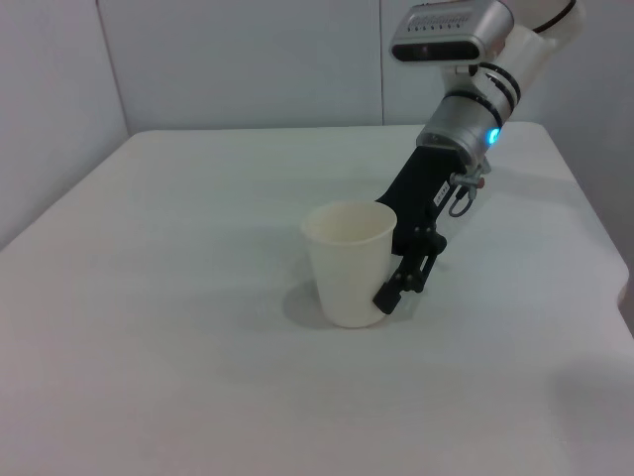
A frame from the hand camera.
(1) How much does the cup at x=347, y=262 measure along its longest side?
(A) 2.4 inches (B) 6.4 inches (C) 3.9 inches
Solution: (C) 3.9 inches
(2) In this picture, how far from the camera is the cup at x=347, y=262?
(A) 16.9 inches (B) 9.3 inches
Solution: (A) 16.9 inches
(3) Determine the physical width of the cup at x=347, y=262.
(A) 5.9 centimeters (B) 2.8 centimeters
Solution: (A) 5.9 centimeters
